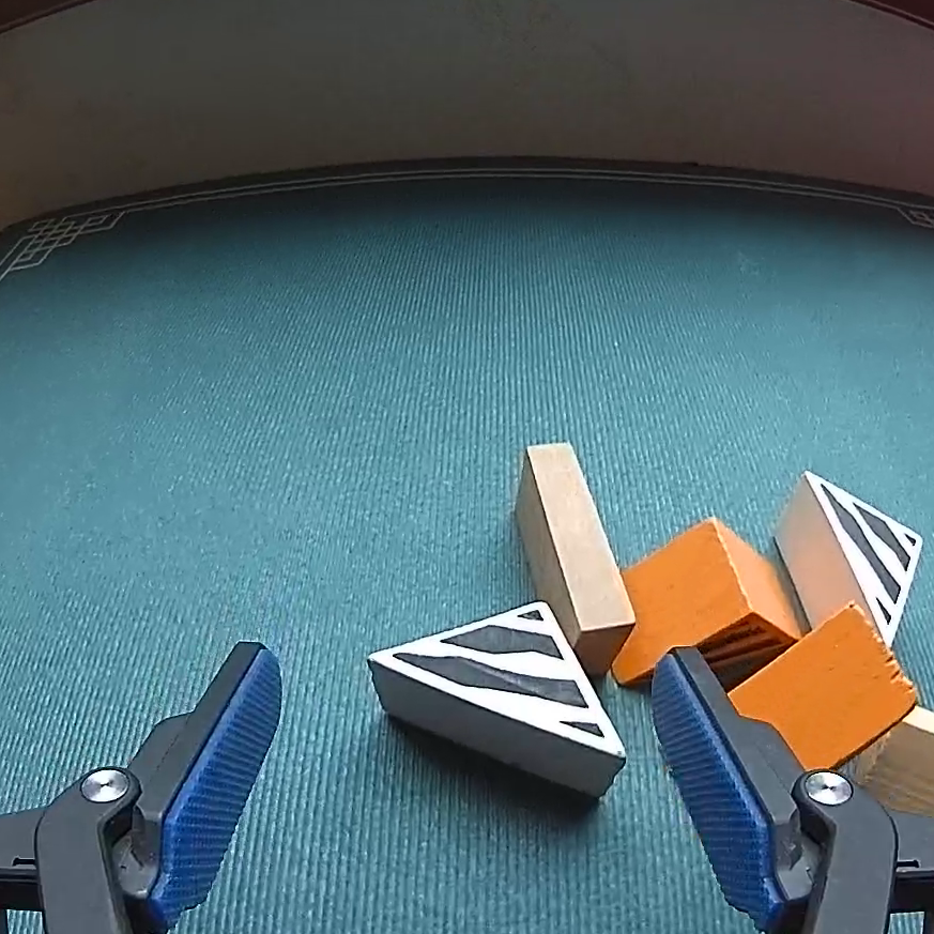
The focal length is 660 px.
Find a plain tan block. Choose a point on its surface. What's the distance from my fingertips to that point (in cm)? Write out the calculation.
Where the fingertips would meet: at (461, 651), depth ≈ 13.1 cm
Plain tan block: at (577, 578), depth ≈ 15.2 cm
Ahead = object depth - fingertip depth = 15.2 - 13.1 = 2.1 cm
Right of the fingertips ≈ 2.7 cm
Down from the fingertips ≈ -1.2 cm
Straight-line distance = sqrt(ahead^2 + right^2 + down^2) = sqrt(2.1^2 + 2.7^2 + (-1.2)^2) = 3.6 cm
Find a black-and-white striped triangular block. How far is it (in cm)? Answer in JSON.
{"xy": [844, 549], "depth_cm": 15.1}
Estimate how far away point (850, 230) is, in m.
0.35
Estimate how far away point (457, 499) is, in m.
0.21
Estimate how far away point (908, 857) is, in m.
0.06
